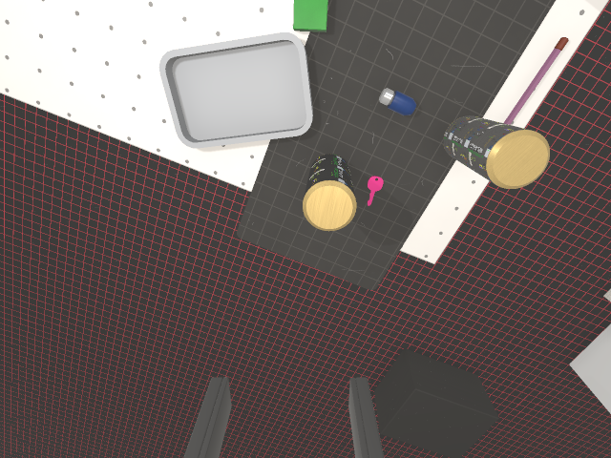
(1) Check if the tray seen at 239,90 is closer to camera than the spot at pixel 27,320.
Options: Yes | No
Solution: Yes
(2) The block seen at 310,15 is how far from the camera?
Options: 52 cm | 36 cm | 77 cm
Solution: 36 cm
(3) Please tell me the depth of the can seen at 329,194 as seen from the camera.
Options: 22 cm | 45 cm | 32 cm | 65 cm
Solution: 32 cm
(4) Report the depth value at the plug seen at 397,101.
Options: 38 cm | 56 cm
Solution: 38 cm
